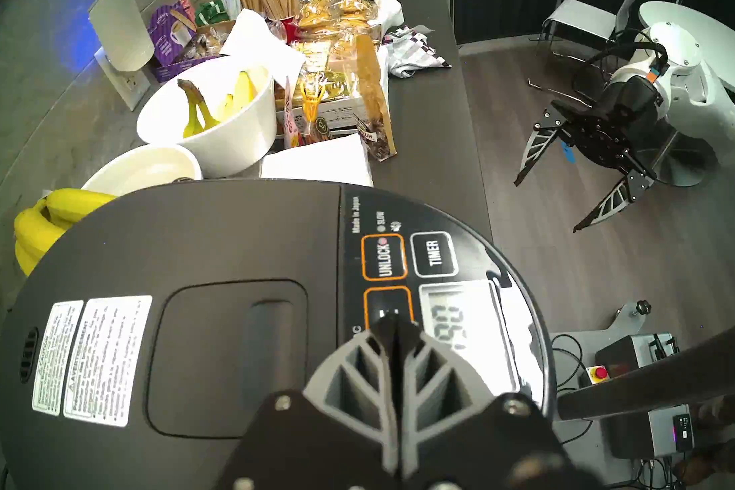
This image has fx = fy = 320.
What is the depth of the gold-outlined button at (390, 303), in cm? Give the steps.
Physical size: about 1.8 cm
Edges: (365, 308), (411, 300)
Size in pixels = sqrt((411 - 365)^2 + (308 - 300)^2) = 47 px
Depth = focal length * physical size / size in pixels = 320 * 1.8 / 47 = 12.3 cm
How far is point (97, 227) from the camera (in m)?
0.148
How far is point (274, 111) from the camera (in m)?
0.515
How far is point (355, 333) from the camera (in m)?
0.116
